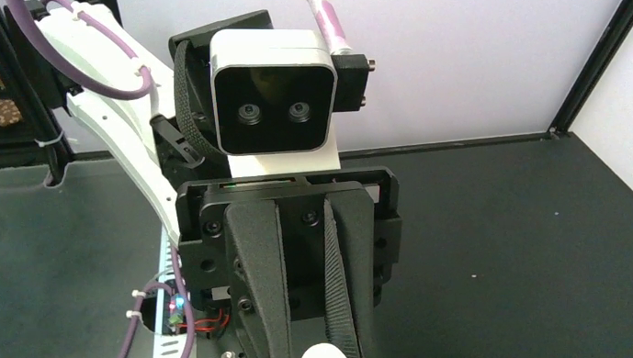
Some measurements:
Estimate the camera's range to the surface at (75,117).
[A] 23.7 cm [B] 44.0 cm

[B]

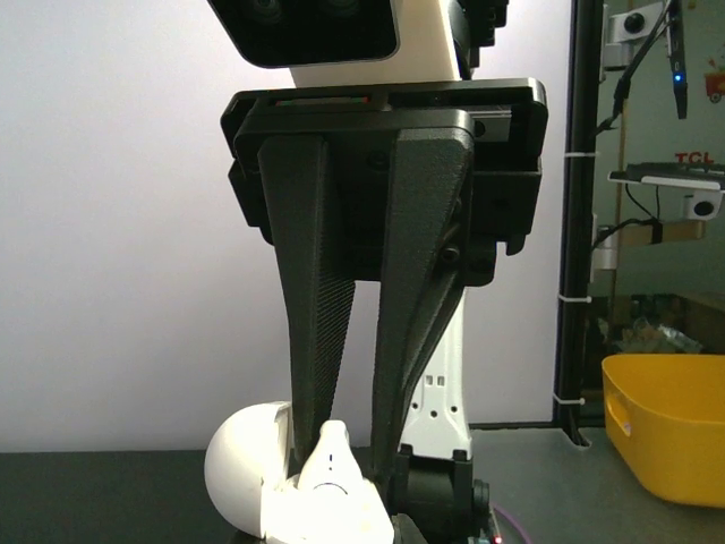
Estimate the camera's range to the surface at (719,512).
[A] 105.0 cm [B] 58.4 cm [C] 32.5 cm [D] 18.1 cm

[B]

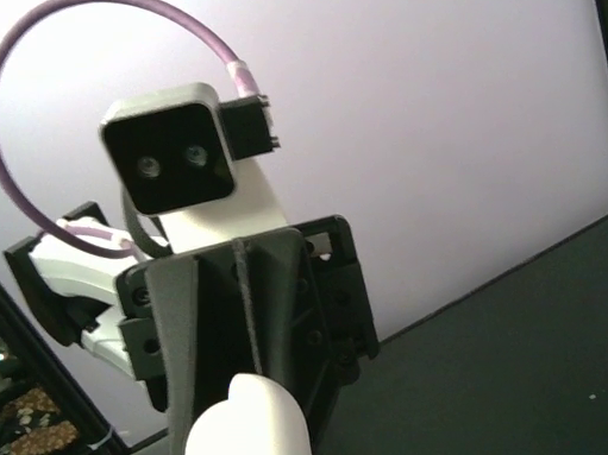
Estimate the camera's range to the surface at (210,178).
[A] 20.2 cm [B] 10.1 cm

[A]

